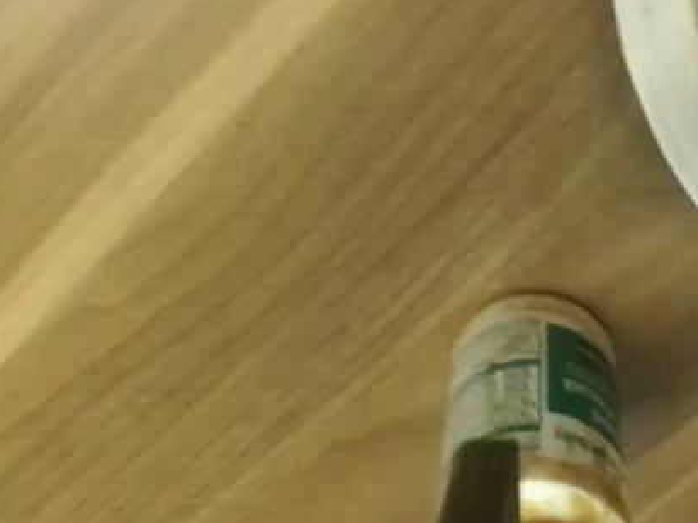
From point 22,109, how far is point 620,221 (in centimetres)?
13.6

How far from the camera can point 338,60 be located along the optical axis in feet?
0.929

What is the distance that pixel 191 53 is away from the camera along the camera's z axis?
0.942ft

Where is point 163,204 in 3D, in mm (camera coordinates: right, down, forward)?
(-41, -13, 307)

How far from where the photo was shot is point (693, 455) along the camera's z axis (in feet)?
1.071

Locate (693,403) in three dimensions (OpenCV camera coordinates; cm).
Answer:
(9.0, 3.7, 31.7)

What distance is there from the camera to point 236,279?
31.5 centimetres

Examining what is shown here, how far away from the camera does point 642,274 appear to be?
0.984 feet

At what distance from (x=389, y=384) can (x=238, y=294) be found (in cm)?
4.4

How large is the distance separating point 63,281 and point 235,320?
4.1 cm

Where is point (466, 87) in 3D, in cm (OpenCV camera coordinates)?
(2.7, -3.9, 28.2)

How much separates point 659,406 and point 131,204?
140 mm

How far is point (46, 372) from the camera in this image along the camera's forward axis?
0.335m

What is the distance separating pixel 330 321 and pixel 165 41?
3.05 inches

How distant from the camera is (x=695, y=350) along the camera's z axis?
30.9 centimetres

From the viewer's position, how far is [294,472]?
34.3cm

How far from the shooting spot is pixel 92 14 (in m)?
0.286

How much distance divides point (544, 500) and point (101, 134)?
13.2cm
